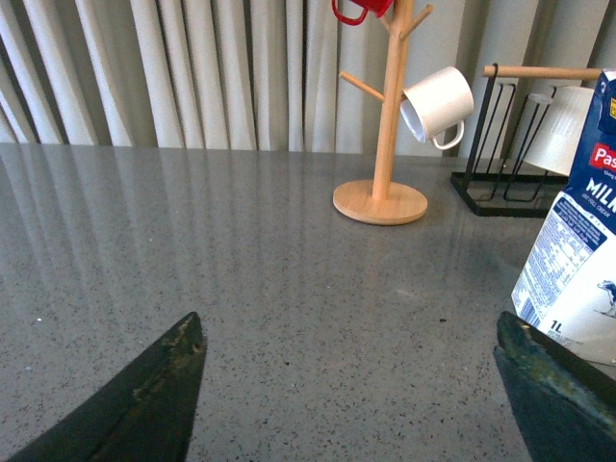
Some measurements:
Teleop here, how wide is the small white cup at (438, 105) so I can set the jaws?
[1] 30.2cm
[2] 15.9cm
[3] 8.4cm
3
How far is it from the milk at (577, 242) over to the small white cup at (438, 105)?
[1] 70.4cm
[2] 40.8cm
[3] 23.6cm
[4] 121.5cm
3
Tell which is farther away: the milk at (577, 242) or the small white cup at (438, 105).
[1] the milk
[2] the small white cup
2
